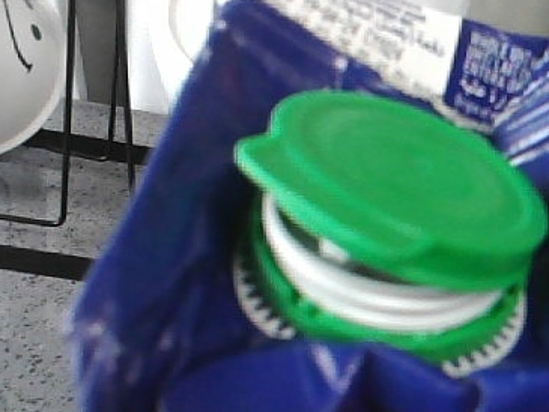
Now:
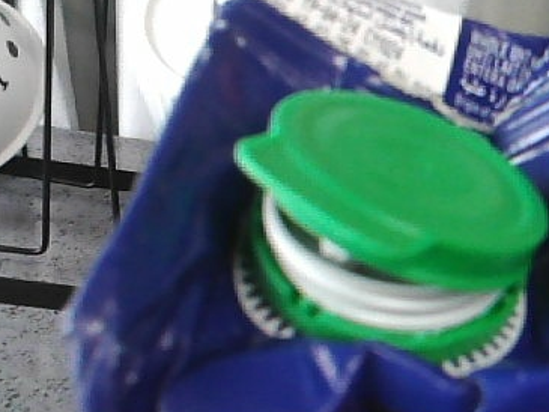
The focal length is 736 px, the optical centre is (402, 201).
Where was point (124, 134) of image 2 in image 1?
[137, 109]
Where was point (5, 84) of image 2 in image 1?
[29, 66]
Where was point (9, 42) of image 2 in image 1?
[33, 26]
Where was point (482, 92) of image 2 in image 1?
moved
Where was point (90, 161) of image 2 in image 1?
[102, 134]
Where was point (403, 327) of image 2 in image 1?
moved
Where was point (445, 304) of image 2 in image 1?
moved
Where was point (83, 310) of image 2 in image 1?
on the gripper
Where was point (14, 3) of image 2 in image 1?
out of view
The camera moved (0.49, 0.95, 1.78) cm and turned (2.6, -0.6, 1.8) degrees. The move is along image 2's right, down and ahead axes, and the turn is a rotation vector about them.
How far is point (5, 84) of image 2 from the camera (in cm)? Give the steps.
Same point in image 1: (29, 66)
Lens distortion: small
Corrected for the turn = (29, 66) rotated by (-2.6, 0.6, -1.8) degrees = (38, 112)
Disparity in x = 38 − 5 = 33 px
Pixels from centre = 38 − 402 = -364 px
Depth = (focal length × move right − pixels from centre × move ahead) / disparity = (736 × 0.49 − (-364) × 1.78) / 33 = (360.64 − (-647.92)) / 33 = 1008.56 / 33 = 30.6 cm
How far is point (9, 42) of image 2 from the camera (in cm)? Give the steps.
Same point in image 1: (33, 26)
Lens distortion: small
Corrected for the turn = (33, 26) rotated by (-2.6, 0.6, -1.8) degrees = (41, 73)
Disparity in x = 41 − 9 = 32 px
Pixels from centre = 41 − 402 = -361 px
Depth = (focal length × move right − pixels from centre × move ahead) / disparity = (736 × 0.49 − (-361) × 1.78) / 32 = (360.64 − (-642.58)) / 32 = 1003.22 / 32 = 31.4 cm
